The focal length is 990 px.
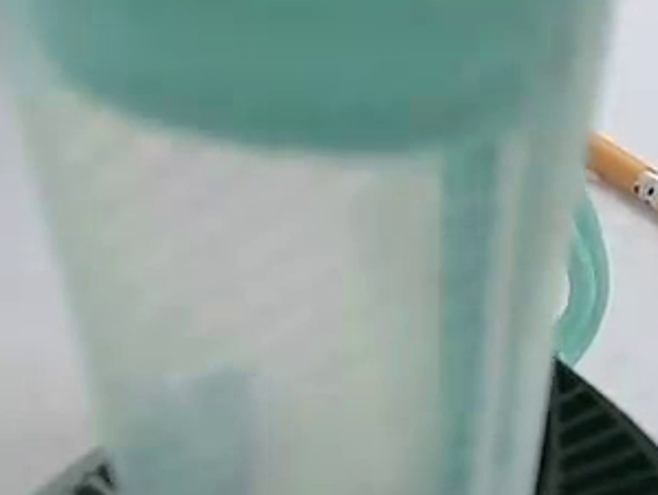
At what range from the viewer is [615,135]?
36.6cm

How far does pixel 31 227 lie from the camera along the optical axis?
1.121 feet

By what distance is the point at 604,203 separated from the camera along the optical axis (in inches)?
13.40

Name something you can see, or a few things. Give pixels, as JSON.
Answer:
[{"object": "pouch", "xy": [304, 225]}]

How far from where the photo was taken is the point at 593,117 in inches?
14.32

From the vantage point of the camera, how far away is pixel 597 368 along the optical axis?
292 millimetres

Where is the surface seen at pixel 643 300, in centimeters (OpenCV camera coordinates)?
(9.7, 1.6, 31.0)

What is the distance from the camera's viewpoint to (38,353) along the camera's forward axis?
30.3cm

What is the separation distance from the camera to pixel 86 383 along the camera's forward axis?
291 mm

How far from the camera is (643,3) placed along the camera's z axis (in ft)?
1.40
